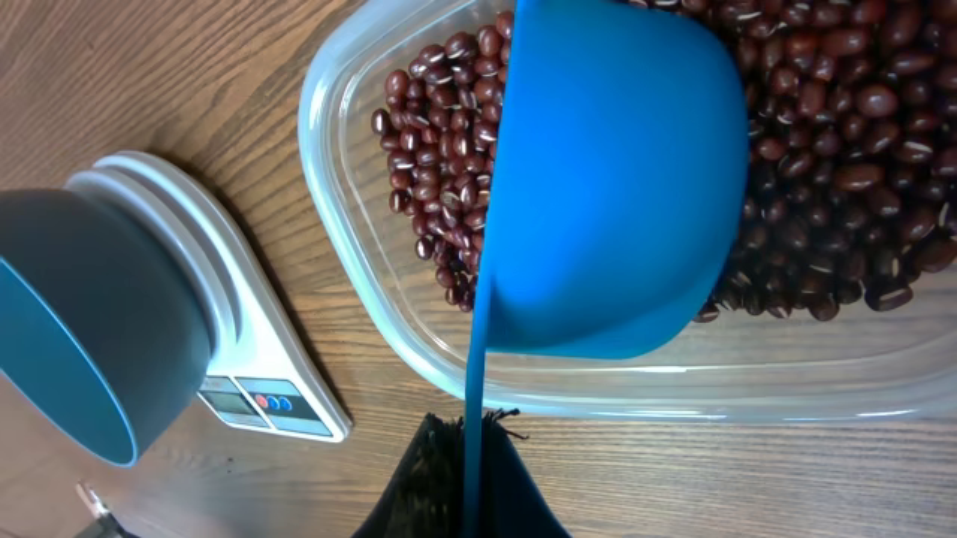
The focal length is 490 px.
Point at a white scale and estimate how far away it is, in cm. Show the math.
Pixel: (263, 390)
Edges: (117, 153), (299, 437)
Apparent size = √((299 − 117)² + (437 − 153)²) = 337 px
True size ≈ 21.7 cm
Depth = focal length × true size ÷ apparent size = 490 × 21.7 ÷ 337 = 31.6 cm
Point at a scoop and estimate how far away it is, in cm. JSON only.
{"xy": [622, 154], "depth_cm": 9.2}
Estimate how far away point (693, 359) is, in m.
0.19
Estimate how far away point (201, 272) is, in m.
0.27
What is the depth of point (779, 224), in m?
0.12
